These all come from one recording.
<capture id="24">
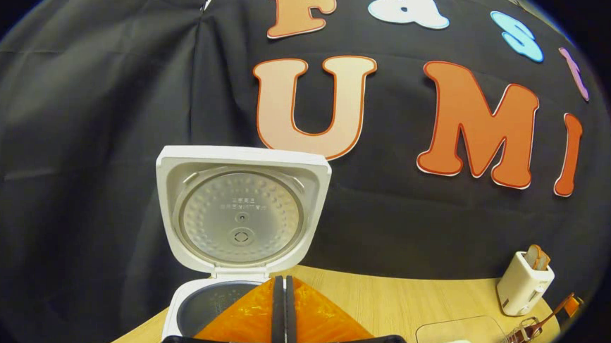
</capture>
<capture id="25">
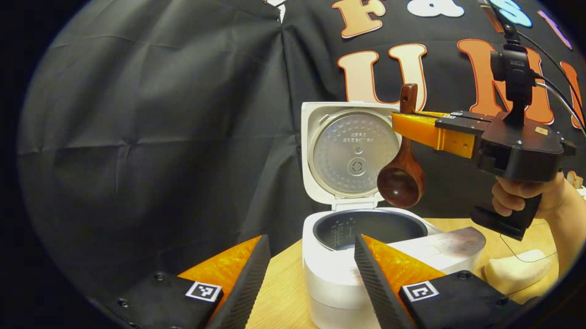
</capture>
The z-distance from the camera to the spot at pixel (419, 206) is 607 mm.
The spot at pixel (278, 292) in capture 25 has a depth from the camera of 348 mm.
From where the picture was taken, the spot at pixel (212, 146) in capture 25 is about 656 mm away.
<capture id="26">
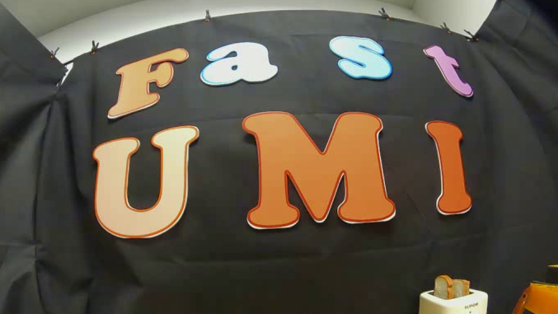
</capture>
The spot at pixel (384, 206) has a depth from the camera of 581 mm.
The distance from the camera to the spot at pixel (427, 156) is 637 mm.
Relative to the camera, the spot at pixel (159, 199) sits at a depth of 590 mm.
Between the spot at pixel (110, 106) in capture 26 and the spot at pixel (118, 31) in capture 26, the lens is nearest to the spot at pixel (110, 106) in capture 26.
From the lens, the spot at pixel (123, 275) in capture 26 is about 526 mm away.
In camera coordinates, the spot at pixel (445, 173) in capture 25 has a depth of 516 mm.
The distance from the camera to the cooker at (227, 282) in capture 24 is 340 mm.
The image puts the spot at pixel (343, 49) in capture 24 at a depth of 517 mm.
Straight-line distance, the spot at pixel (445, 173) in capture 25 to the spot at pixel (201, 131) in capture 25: 842 mm.
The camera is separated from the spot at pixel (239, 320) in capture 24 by 83 mm.
